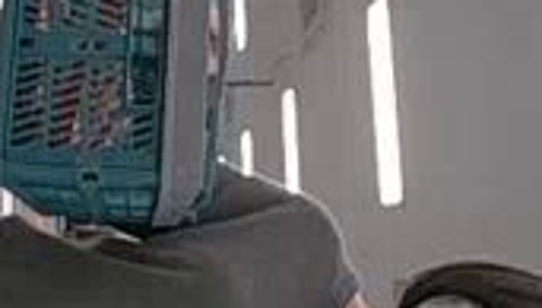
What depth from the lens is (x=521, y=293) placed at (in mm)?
813

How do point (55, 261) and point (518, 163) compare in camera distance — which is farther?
point (518, 163)

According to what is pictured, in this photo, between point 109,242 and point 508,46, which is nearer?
point 109,242

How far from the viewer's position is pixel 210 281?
0.751 metres

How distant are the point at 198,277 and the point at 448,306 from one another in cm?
28.2

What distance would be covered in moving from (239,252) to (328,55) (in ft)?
16.316

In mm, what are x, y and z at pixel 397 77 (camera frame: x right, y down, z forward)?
(713, -445, 4344)

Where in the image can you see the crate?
[188, 77]

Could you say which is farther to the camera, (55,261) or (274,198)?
(274,198)

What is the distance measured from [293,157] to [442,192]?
3.025 metres

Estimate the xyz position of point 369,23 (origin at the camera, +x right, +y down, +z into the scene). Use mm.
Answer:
(607, -848, 4794)

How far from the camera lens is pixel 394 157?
436.3cm

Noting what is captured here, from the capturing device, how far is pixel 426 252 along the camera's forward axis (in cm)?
398.5

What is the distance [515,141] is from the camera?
3156 mm

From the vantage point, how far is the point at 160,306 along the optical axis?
72.4 centimetres

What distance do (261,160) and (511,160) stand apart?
518.1cm

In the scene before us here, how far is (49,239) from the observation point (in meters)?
0.756

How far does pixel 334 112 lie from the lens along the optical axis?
5.507 m
